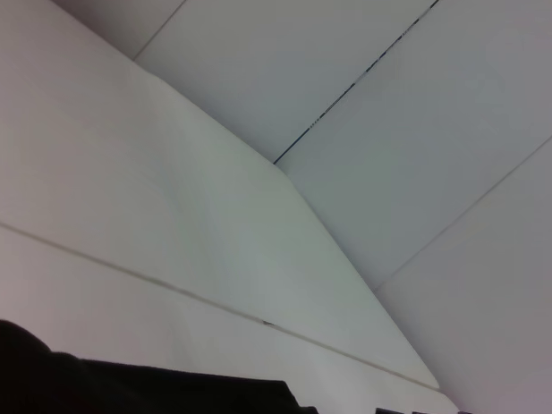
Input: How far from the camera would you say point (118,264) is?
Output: 37.6 centimetres
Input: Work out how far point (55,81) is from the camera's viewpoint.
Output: 54.0 centimetres
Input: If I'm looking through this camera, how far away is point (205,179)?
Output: 68.8 centimetres
